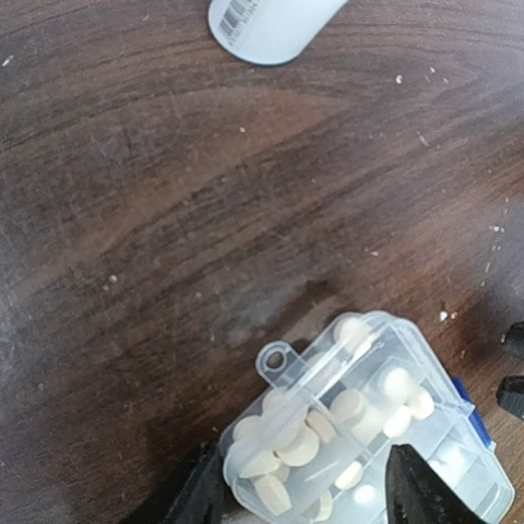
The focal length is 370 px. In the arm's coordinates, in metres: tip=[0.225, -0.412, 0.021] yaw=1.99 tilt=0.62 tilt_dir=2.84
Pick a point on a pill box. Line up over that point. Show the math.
Pill box: pixel (369, 388)
Going straight down, the gripper lands at: (304, 463)
Offset right in the image ≈ 0.020 m
Offset up in the image ≈ 0.021 m
Image right, in the arm's axes = (cos(yaw), sin(yaw)) = (cos(1.99), sin(1.99)) = (-0.407, 0.913)
Image up, in the arm's axes = (-sin(yaw), cos(yaw)) = (-0.913, -0.407)
Move = offset right × image right + offset up × image up = 0.020 × (-0.407, 0.913) + 0.021 × (-0.913, -0.407) = (-0.027, 0.010) m
New position = tip + move = (0.225, -0.412) + (-0.027, 0.010) = (0.198, -0.402) m
Distance to move = √((-0.027)² + 0.010²) = 0.029 m
Lined up before moving (within 0.02 m)? 0.029 ≥ 0.02, so no
